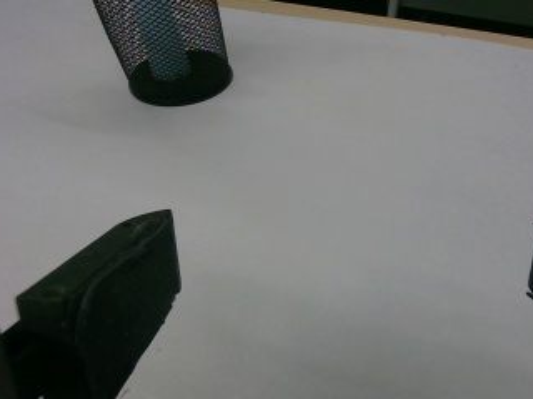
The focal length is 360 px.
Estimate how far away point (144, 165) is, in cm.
22.8
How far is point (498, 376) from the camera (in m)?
0.145
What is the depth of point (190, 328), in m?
0.157
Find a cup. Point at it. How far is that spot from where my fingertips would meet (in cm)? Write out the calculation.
Where the fingertips would meet: pixel (349, 220), depth: about 11.2 cm
Cup: pixel (169, 44), depth: about 24.4 cm
Ahead = object depth - fingertip depth = 24.4 - 11.2 = 13.2 cm
Right of the fingertips: about -11.1 cm
Down from the fingertips: about -11.2 cm
Straight-line distance = sqrt(ahead^2 + right^2 + down^2) = sqrt(13.2^2 + (-11.1)^2 + (-11.2)^2) = 20.6 cm
